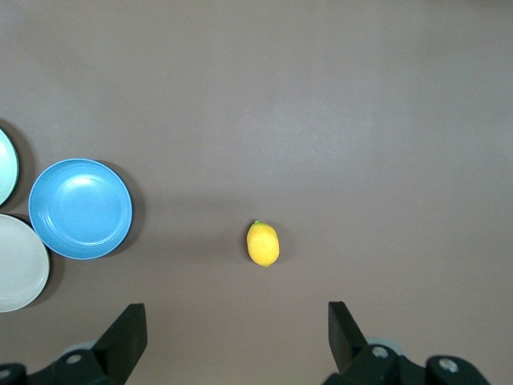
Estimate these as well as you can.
From end to end, how long is the lemon? approx. 8.5 cm
distance camera the lemon approx. 56.8 cm
the blue plate near (78, 200) how wide approx. 19.7 cm
